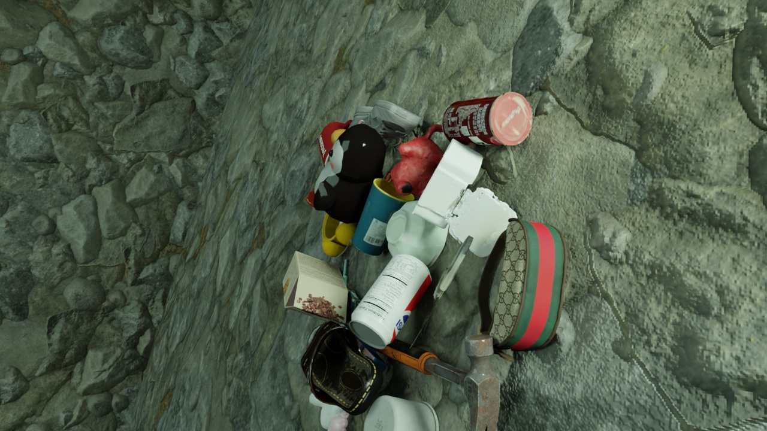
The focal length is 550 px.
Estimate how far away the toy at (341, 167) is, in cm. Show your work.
Opposite edges: (372, 128), (330, 216)
Actual size across the line of sight ≈ 17.7 cm
Apparent size = √((372 - 330)² + (216 - 128)²) = 98 px
Distance from the camera = focal length · actual size / apparent size = 550 · 17.7 / 98 = 99.3 cm
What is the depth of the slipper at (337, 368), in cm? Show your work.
Opposite edges: (312, 334), (370, 405)
Actual size across the line of sight ≈ 14.2 cm
Apparent size = √((370 - 312)² + (405 - 334)²) = 92 px
Distance from the camera = focal length · actual size / apparent size = 550 · 14.2 / 92 = 84.9 cm
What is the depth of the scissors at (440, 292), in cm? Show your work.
Opposite edges: (471, 236), (409, 346)
Actual size across the line of sight ≈ 16.8 cm
Apparent size = √((471 - 409)² + (346 - 236)²) = 126 px
Distance from the camera = focal length · actual size / apparent size = 550 · 16.8 / 126 = 73.3 cm
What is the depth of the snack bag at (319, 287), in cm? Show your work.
Opposite edges: (282, 280), (348, 299)
Actual size across the line of sight ≈ 12.7 cm
Apparent size = √((348 - 282)² + (299 - 280)²) = 69 px
Distance from the camera = focal length · actual size / apparent size = 550 · 12.7 / 69 = 101.2 cm
